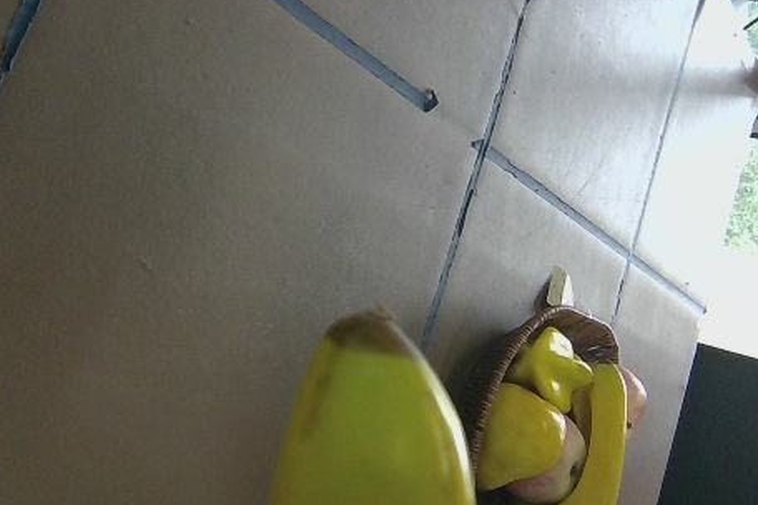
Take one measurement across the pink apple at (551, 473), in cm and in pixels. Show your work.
Physical size ≈ 7.3 cm
Edge pixels: (527, 502), (582, 438)
Apparent size = sqrt((582 - 527)^2 + (502 - 438)^2) = 84 px
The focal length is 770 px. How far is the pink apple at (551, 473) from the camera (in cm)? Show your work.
Distance = focal length * physical size / apparent size = 770 * 7.3 / 84 = 66.9 cm
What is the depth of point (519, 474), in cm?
61.5
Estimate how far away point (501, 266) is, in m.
0.68
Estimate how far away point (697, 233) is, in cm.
111.6
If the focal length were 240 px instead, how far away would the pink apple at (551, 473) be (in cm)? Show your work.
Distance = focal length * physical size / apparent size = 240 * 7.3 / 84 = 20.9 cm
